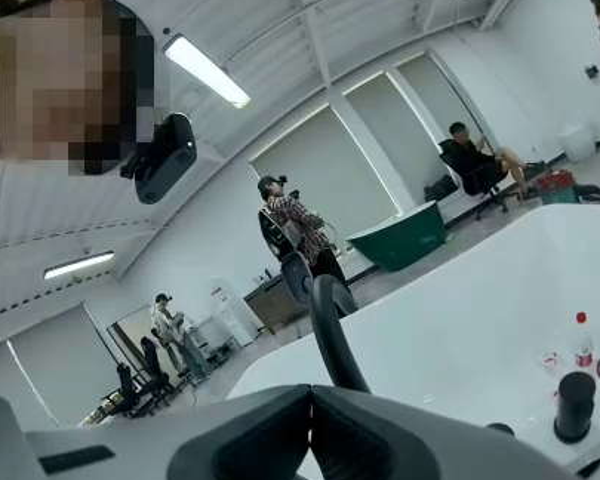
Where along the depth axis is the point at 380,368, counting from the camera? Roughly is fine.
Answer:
0.8 metres
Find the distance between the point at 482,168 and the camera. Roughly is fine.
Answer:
2.1 metres
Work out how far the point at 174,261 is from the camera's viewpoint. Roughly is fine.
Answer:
3.9 metres
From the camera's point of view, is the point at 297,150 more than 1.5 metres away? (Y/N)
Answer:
Y
